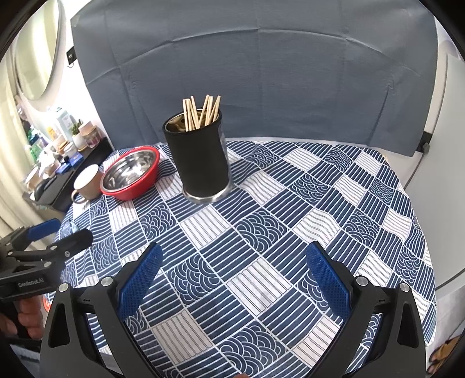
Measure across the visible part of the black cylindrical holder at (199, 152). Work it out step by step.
True span ≈ 9.7 cm
Edges: (174, 161), (226, 153)
Apparent span = sqrt((226 - 174)^2 + (161 - 153)^2) = 53 px
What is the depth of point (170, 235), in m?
0.320
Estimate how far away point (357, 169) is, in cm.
38.2
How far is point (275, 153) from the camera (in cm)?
45.1
